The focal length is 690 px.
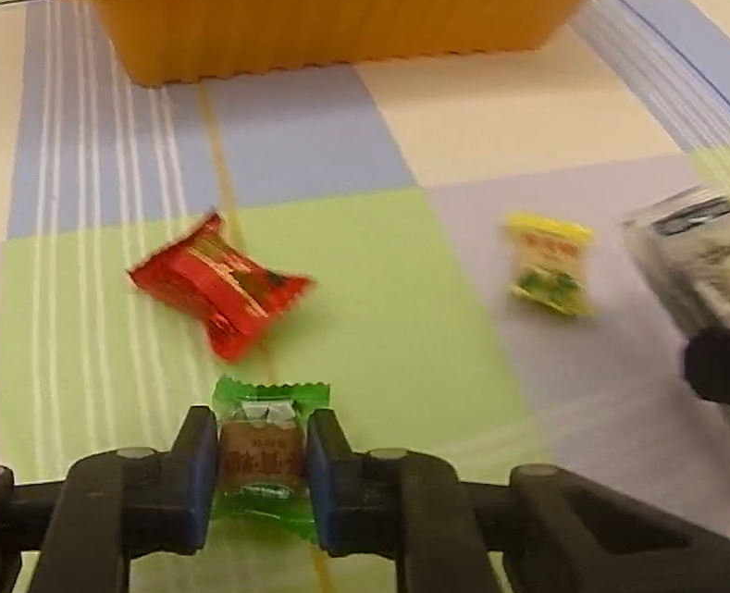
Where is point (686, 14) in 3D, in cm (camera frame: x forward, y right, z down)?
(41.9, 23.2, -19.1)

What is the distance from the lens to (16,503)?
0.086 m

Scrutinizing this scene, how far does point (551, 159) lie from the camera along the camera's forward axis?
0.281 meters

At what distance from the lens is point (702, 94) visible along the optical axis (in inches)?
13.67

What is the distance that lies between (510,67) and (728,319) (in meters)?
0.198

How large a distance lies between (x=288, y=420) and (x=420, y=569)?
3.11 inches

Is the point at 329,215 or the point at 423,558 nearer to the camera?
the point at 423,558

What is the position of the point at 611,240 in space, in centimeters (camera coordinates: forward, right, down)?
(25.5, 9.6, -2.1)

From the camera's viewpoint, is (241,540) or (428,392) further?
(428,392)

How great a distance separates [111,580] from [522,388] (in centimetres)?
15.7

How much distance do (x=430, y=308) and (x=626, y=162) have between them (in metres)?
0.136

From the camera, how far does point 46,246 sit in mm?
206

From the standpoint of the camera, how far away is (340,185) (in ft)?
0.813

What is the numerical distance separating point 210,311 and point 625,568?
0.141m

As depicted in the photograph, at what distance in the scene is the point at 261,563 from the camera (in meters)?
0.158

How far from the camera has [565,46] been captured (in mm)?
350

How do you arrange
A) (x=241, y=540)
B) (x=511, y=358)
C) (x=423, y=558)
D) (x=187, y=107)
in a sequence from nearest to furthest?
(x=423, y=558) < (x=241, y=540) < (x=511, y=358) < (x=187, y=107)

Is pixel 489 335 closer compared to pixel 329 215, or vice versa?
pixel 489 335

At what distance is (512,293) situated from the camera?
22.8 centimetres

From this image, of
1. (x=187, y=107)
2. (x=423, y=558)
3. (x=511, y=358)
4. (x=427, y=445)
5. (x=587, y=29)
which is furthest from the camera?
(x=587, y=29)

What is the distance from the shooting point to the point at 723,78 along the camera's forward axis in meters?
0.368

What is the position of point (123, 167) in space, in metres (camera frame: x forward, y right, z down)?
(0.234, -0.086, -0.046)

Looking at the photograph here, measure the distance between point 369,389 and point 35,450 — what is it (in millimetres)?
94
